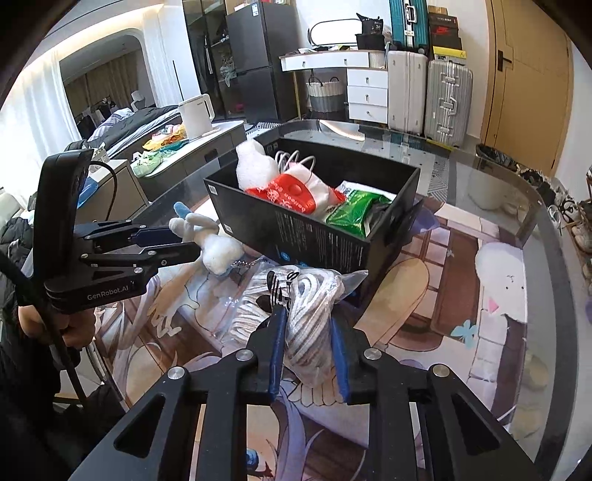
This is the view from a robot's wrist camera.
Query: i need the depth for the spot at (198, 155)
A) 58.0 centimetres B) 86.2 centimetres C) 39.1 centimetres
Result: B
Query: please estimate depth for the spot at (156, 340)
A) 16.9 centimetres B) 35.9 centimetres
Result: A
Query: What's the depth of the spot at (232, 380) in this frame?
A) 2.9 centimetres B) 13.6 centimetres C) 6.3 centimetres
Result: C
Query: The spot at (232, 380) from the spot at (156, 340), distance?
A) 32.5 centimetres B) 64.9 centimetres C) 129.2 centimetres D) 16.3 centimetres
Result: D
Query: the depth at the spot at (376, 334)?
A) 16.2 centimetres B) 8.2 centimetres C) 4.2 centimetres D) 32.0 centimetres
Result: A
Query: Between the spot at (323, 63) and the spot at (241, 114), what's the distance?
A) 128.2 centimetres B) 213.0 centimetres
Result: A
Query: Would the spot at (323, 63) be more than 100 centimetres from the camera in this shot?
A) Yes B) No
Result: A
